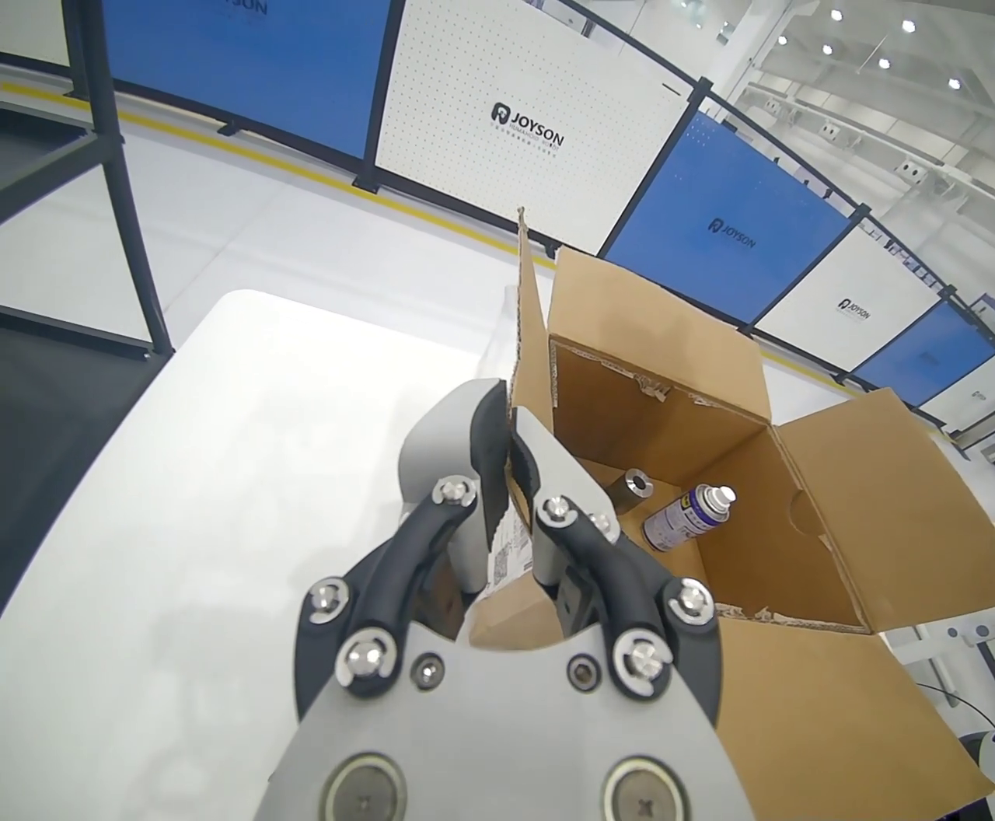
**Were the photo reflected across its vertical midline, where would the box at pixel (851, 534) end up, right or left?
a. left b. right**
a.

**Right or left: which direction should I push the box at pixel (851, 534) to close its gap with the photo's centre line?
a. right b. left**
b.

